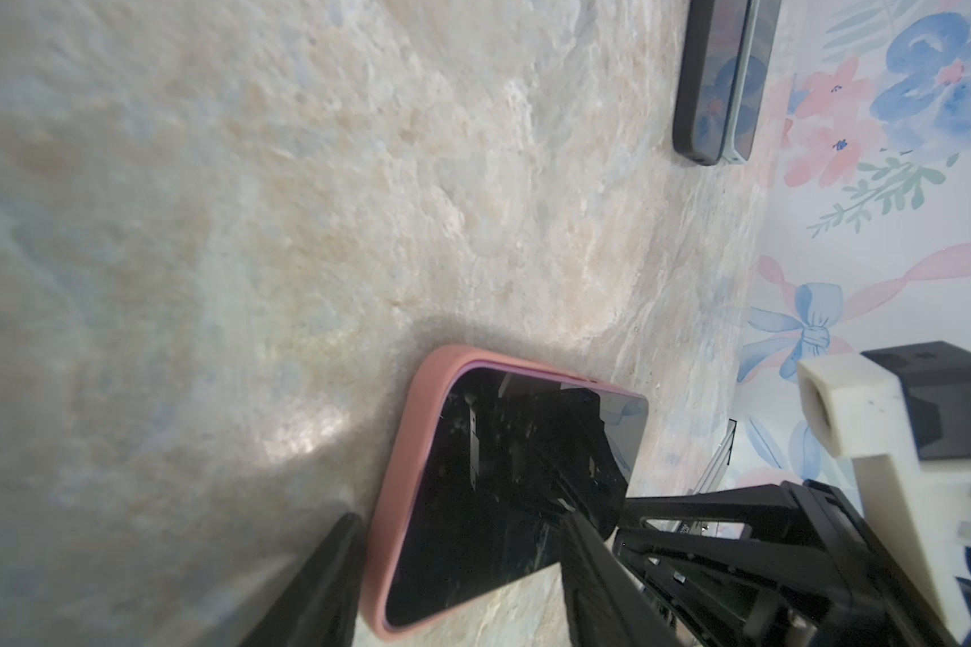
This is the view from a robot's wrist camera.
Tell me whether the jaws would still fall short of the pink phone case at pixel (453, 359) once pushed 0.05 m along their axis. no
